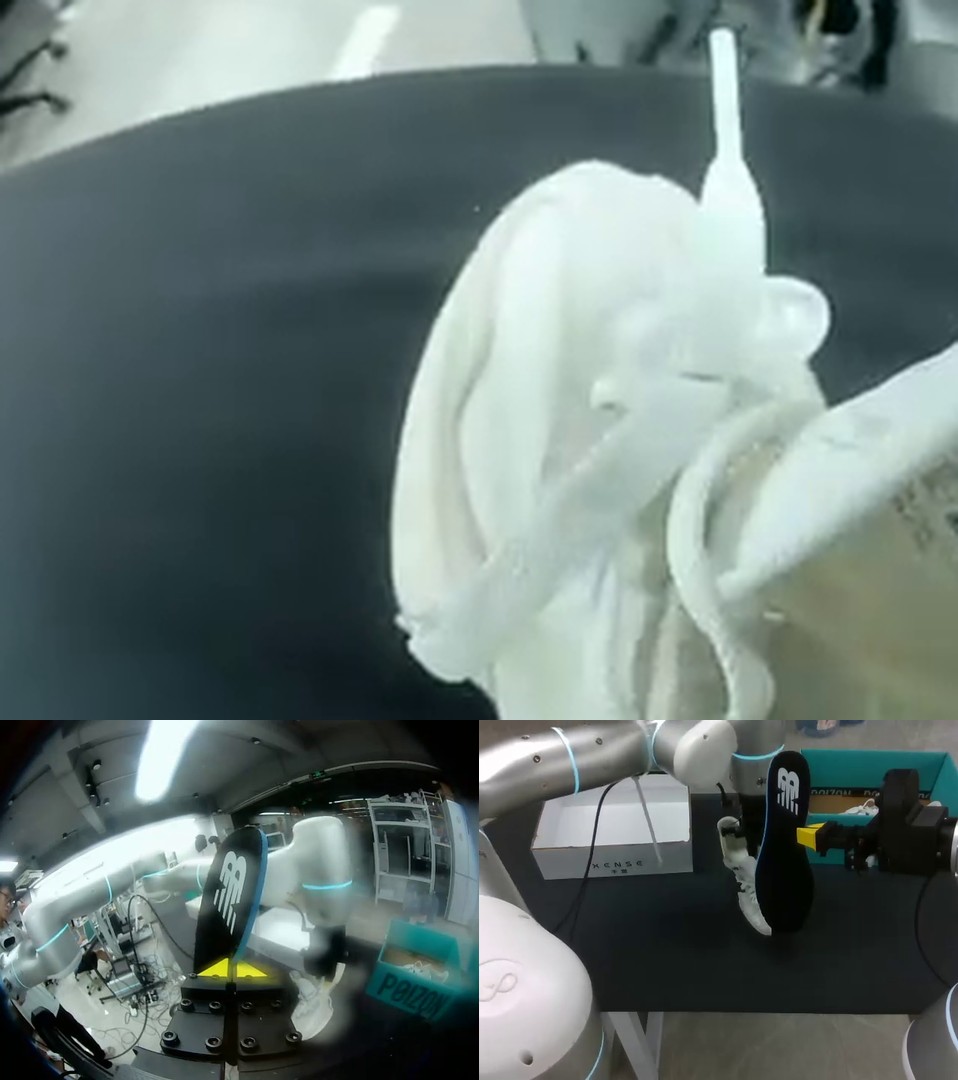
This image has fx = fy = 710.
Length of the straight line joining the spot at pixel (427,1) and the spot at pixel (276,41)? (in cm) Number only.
37.8
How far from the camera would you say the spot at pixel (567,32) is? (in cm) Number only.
97.9
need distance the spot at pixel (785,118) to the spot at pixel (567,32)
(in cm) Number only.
80.5
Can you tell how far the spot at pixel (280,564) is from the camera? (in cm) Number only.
26.9
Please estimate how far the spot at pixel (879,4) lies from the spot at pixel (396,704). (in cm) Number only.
111.3
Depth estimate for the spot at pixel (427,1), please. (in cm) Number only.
144.9
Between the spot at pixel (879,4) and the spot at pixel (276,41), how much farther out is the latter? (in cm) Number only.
69.2
